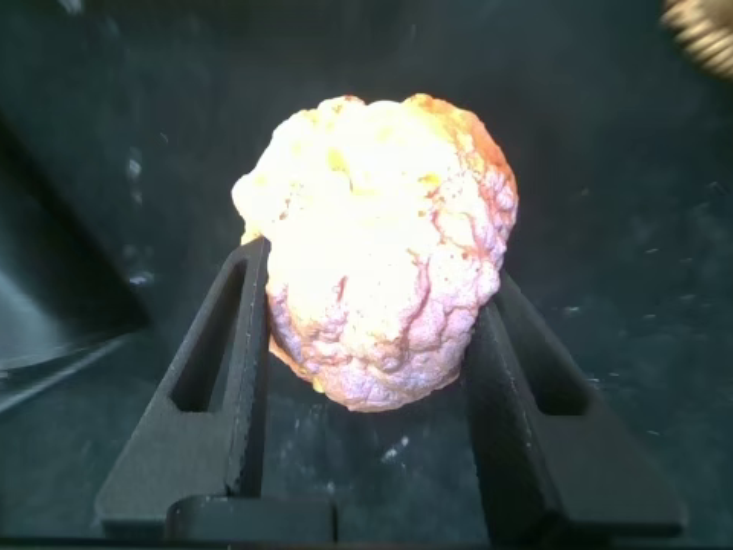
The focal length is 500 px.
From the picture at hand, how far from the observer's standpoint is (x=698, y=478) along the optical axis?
0.166m

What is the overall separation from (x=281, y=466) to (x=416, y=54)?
5.47 inches

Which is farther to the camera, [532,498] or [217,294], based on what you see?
[217,294]

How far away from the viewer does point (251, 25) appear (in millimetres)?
152

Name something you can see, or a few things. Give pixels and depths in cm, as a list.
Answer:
- round pinkish cream puff (381, 243): 9.2 cm

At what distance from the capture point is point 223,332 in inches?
3.73

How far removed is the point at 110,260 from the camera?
157 millimetres

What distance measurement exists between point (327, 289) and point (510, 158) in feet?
0.297

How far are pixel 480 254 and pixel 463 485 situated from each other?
10.0cm

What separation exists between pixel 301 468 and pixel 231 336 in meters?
0.087

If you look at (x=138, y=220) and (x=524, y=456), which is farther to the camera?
(x=138, y=220)

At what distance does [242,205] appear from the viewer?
117mm

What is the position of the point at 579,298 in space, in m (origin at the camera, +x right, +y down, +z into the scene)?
(0.066, 0.007, 0.160)

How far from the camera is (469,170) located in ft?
0.324

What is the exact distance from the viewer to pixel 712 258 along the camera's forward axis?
0.523 ft

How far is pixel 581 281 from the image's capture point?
16.0 centimetres

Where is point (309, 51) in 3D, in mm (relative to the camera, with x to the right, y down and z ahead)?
(-18, -69, 153)

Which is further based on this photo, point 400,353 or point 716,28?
point 716,28
